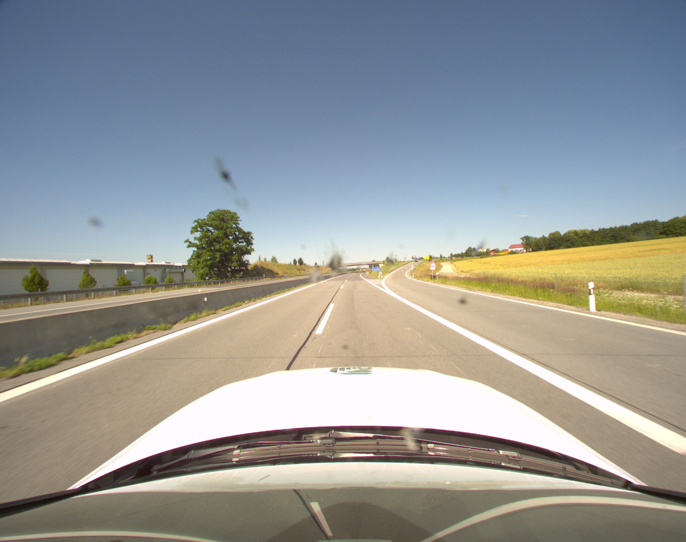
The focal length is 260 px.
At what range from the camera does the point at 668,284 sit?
64.8ft

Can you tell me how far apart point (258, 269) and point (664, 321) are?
80.4 metres

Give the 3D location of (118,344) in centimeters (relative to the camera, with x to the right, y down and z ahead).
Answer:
(-505, 164, 567)

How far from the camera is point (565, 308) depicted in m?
9.76

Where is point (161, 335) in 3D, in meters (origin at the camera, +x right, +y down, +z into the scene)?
(-4.58, 1.60, 6.30)

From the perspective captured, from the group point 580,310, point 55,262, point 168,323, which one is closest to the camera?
point 168,323

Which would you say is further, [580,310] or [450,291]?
[450,291]

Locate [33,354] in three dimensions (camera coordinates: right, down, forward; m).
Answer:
(-5.44, 1.46, 4.45)

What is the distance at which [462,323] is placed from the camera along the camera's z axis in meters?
7.38

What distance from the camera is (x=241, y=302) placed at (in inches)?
494

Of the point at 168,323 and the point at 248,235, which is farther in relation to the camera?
the point at 248,235

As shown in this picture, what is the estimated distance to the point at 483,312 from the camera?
9.18 m

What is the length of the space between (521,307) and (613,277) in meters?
23.2

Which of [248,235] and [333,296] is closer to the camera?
[333,296]

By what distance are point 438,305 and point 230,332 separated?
835 centimetres

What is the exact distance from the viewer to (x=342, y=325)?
7178 mm

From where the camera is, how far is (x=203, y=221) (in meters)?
59.2

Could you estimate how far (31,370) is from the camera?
13.3ft

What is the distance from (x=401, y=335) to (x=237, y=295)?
9.60 metres

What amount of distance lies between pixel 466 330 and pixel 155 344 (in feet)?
24.3

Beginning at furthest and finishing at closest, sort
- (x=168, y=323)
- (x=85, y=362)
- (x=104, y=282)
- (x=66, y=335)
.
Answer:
(x=104, y=282) → (x=168, y=323) → (x=66, y=335) → (x=85, y=362)

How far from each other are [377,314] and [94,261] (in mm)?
81902

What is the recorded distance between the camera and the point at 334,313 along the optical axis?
9.34 meters
